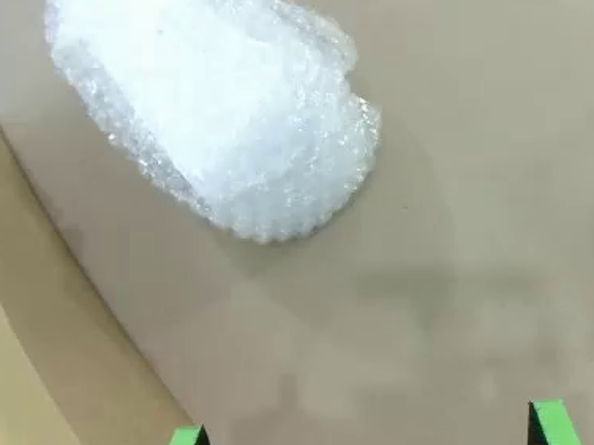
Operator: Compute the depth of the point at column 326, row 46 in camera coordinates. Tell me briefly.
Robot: About 20.3 centimetres.
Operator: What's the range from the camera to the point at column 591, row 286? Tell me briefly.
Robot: Close to 22.2 centimetres.
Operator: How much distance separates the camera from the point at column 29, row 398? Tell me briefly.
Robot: 28.2 centimetres or so.
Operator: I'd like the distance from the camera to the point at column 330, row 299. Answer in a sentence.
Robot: The camera is 25.1 centimetres from the point at column 330, row 299.
